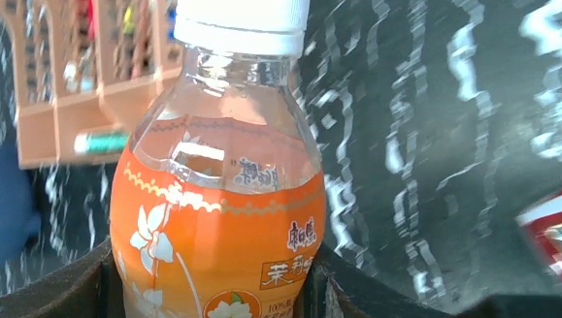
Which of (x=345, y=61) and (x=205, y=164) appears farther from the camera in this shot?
(x=345, y=61)

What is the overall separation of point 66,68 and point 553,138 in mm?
467

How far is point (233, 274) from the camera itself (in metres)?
0.091

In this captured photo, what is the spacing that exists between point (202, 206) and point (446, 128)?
0.922 ft

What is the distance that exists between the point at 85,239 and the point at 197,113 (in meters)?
0.534

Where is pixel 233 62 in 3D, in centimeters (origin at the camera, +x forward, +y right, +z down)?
(9.4, -1.1, -2.1)

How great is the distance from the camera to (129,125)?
1.372ft

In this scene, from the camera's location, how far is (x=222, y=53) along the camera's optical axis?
0.307 ft

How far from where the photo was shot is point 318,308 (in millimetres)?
98

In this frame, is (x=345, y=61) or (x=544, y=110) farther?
(x=345, y=61)

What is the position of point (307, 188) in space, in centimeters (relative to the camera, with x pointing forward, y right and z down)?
(10.0, 0.6, 0.7)

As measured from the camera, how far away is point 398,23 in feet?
1.138

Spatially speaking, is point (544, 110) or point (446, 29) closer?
point (544, 110)

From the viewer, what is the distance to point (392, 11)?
1.146 ft

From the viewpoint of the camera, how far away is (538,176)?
30.1cm

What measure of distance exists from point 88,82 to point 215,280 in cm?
45.4

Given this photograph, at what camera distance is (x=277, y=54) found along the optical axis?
0.096 meters

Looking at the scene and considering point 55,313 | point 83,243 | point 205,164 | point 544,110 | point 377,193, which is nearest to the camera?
point 55,313

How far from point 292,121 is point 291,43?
0.059 ft

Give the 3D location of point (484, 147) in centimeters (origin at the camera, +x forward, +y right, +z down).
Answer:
(31.7, 14.4, -0.7)

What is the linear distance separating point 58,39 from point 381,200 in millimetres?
398

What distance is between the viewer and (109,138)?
44.4 centimetres

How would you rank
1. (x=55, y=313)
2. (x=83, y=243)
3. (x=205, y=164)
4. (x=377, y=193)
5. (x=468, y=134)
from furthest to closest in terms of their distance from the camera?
(x=83, y=243) → (x=377, y=193) → (x=468, y=134) → (x=205, y=164) → (x=55, y=313)
